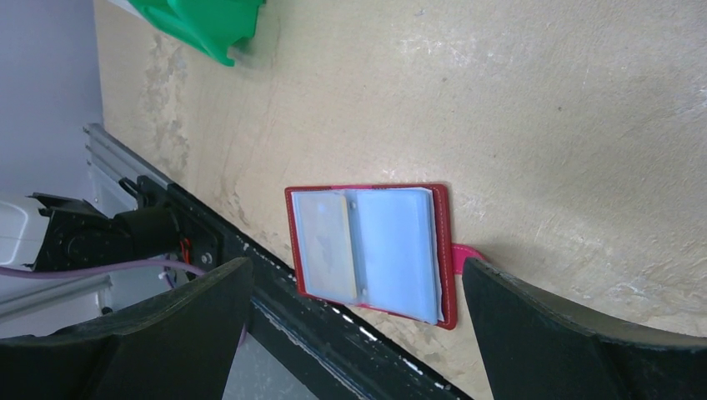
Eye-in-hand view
> In this picture, how far from the camera is the surface at x=142, y=36 in millimeters? Leave out the unit.
436
> what depth is the surface at x=126, y=312 at
Report lengths in millimeters. Leave out the unit.
85
> At what distance from the camera does the surface at x=386, y=191 appear in millimeters? Leave out the unit.
260
> Q: distance between the surface at x=334, y=292 and the surface at x=689, y=311 in millimeters? Leave out the unit.
227
> Is the surface at x=61, y=162 less than 1000 millimeters out from the lens?
Yes.
